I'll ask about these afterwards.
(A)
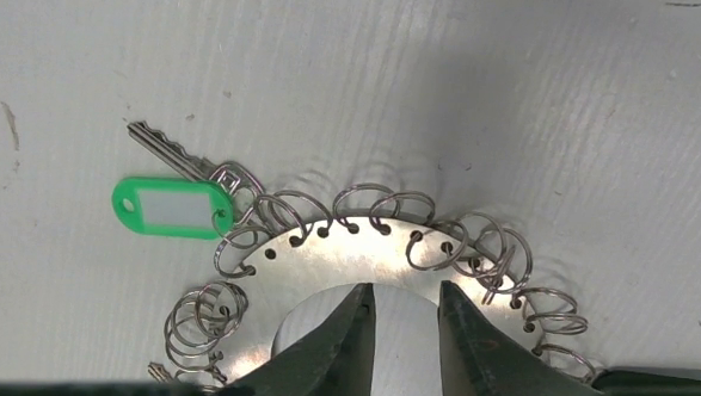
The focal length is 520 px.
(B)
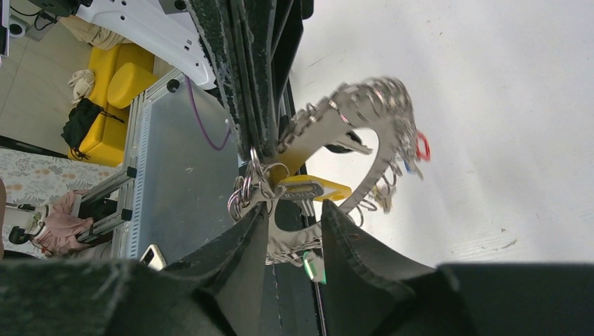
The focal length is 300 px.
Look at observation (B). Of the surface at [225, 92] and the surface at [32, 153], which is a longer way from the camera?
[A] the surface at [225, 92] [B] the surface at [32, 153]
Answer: B
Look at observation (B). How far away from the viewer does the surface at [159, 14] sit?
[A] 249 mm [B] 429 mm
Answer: B
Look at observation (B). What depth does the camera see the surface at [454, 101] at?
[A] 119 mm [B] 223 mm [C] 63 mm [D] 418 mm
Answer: D
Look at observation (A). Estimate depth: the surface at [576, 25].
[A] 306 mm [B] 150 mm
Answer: B
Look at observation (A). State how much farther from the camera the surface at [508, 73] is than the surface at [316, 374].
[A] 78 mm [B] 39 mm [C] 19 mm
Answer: A
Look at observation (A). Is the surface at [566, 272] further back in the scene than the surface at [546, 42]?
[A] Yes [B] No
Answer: A
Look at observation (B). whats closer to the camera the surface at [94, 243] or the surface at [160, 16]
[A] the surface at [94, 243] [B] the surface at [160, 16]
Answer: B
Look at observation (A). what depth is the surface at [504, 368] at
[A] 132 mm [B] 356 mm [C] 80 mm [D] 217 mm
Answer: C
